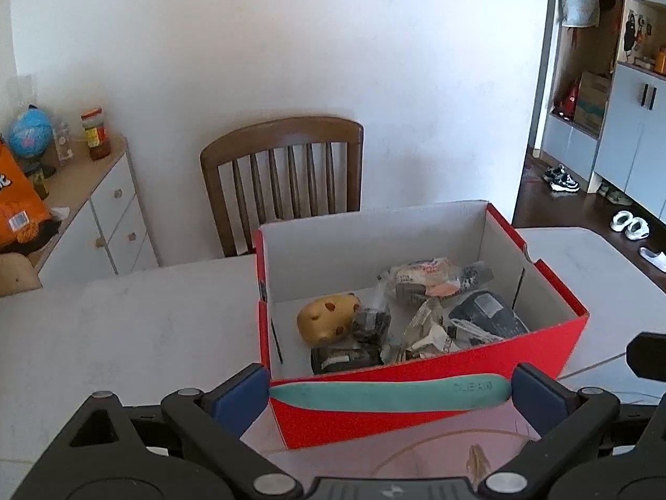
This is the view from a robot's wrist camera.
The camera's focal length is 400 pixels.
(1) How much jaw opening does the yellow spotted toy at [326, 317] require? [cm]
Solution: about 6.6 cm
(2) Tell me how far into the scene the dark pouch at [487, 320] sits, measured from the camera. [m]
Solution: about 0.395 m
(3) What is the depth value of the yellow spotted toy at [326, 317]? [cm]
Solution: about 39.2 cm
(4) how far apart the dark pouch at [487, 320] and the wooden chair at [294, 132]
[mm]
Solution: about 816 mm
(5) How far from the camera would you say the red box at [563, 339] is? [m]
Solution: about 0.322 m
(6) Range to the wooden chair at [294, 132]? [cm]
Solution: about 99.4 cm
